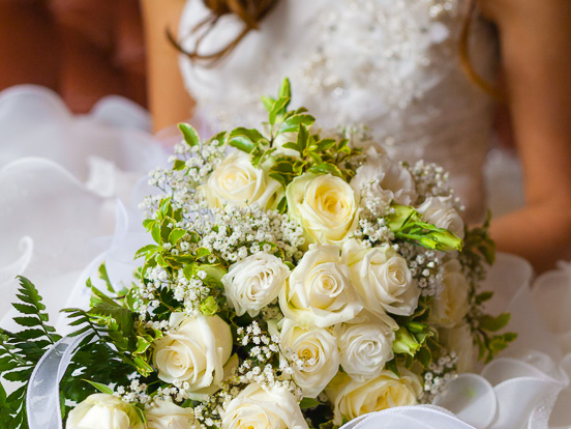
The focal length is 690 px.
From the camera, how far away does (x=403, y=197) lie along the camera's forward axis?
68 cm

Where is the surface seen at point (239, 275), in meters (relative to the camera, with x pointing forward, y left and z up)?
(0.58, 0.04, -0.05)

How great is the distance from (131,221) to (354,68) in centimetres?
57

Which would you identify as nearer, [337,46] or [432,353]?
[432,353]

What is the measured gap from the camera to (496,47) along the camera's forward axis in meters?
1.28

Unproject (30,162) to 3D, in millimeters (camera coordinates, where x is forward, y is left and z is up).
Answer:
(937, 343, 70)

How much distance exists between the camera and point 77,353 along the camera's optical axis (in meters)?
0.59

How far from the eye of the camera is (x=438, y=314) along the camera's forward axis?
2.23 feet

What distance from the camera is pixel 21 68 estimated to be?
1.68m

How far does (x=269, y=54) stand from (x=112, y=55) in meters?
0.72

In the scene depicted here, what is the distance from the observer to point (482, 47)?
48.9 inches

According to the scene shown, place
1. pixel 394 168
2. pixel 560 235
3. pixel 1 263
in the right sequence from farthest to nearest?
pixel 560 235 > pixel 1 263 > pixel 394 168

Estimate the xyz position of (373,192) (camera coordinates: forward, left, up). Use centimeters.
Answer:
(65, -8, 2)

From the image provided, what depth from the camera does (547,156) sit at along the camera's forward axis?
1.20m

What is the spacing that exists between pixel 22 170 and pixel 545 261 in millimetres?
822

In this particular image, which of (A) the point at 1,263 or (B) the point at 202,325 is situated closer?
(B) the point at 202,325

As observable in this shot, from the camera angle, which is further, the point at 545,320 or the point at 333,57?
the point at 333,57

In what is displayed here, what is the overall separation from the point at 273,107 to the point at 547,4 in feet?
2.27

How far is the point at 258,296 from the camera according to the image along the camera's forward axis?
0.58 m

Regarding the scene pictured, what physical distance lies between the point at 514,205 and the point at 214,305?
3.69 feet

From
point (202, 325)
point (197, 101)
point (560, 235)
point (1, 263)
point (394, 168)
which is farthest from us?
point (197, 101)

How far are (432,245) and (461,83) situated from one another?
0.68 metres

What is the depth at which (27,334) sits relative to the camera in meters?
0.60
